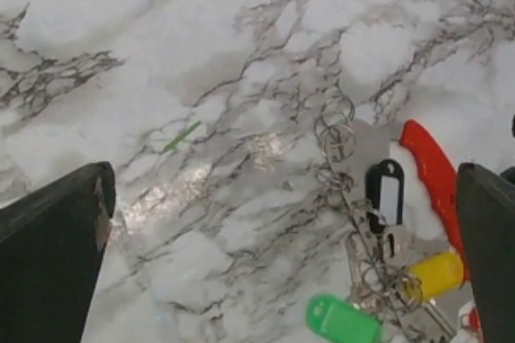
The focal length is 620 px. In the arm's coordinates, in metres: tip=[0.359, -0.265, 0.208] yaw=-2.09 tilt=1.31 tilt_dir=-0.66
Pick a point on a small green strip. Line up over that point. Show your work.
Small green strip: at (187, 132)
Going straight down, the gripper lands at: (124, 272)
Error right in the image: about 0.026 m
Error up in the image: about 0.078 m
Image right, in the arm's axes = (cos(yaw), sin(yaw)) = (cos(-2.09), sin(-2.09)) = (-0.496, -0.868)
Image up, in the arm's axes = (-sin(yaw), cos(yaw)) = (0.868, -0.496)
Move = error right * image right + error up * image up = 0.026 * (-0.496, -0.868) + 0.078 * (0.868, -0.496) = (0.055, -0.061) m
Target = tip + move = (0.359, -0.265) + (0.055, -0.061) = (0.414, -0.326) m
Length of the move = sqrt(0.055^2 + (-0.061)^2) = 0.082 m
Lined up to begin with (within 0.02 m)? 0.082 >= 0.02, so no
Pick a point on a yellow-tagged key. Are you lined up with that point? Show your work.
Yellow-tagged key: at (440, 273)
Going straight down, the gripper lands at: (124, 272)
Error right in the image: about 0.189 m
Error up in the image: about 0.009 m
Image right, in the arm's axes = (cos(yaw), sin(yaw)) = (cos(-2.09), sin(-2.09)) = (-0.496, -0.868)
Image up, in the arm's axes = (-sin(yaw), cos(yaw)) = (0.868, -0.496)
Move = error right * image right + error up * image up = 0.189 * (-0.496, -0.868) + 0.009 * (0.868, -0.496) = (-0.086, -0.169) m
Target = tip + move = (0.359, -0.265) + (-0.086, -0.169) = (0.273, -0.434) m
Length of the move = sqrt((-0.086)^2 + (-0.169)^2) = 0.190 m
Lined up (within 0.02 m)? 0.190 >= 0.02, so no
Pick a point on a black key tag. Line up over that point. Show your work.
Black key tag: at (385, 179)
Going straight down, the gripper lands at: (124, 272)
Error right in the image: about 0.151 m
Error up in the image: about 0.064 m
Image right, in the arm's axes = (cos(yaw), sin(yaw)) = (cos(-2.09), sin(-2.09)) = (-0.496, -0.868)
Image up, in the arm's axes = (-sin(yaw), cos(yaw)) = (0.868, -0.496)
Move = error right * image right + error up * image up = 0.151 * (-0.496, -0.868) + 0.064 * (0.868, -0.496) = (-0.019, -0.163) m
Target = tip + move = (0.359, -0.265) + (-0.019, -0.163) = (0.340, -0.428) m
Length of the move = sqrt((-0.019)^2 + (-0.163)^2) = 0.164 m
Lined up to begin with (within 0.02 m)? 0.164 >= 0.02, so no
